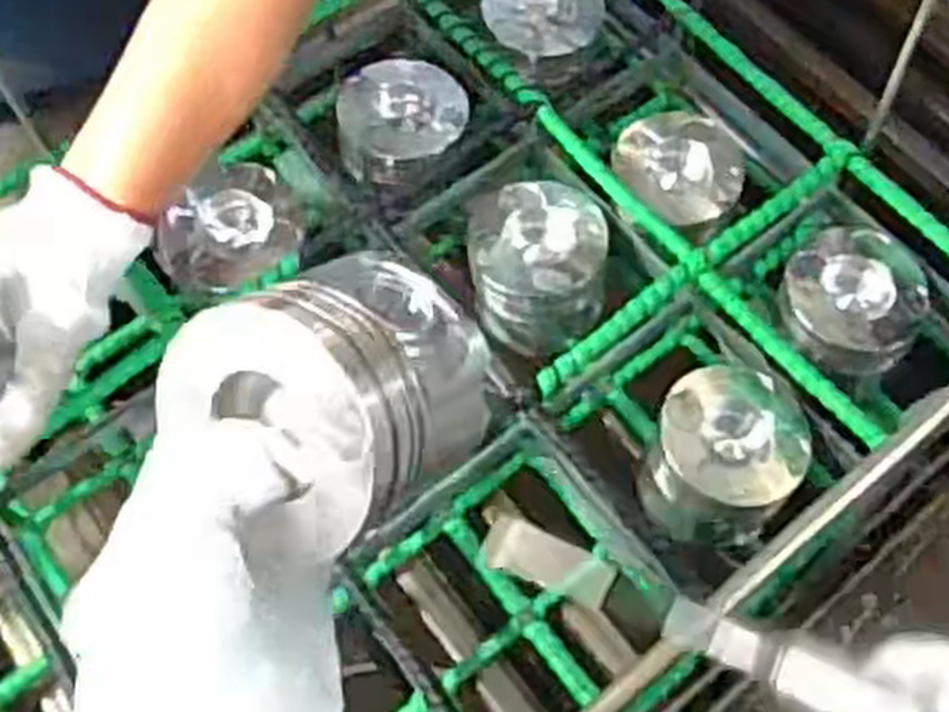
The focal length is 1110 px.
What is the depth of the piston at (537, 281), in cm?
73.6
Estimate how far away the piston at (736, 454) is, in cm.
66.3
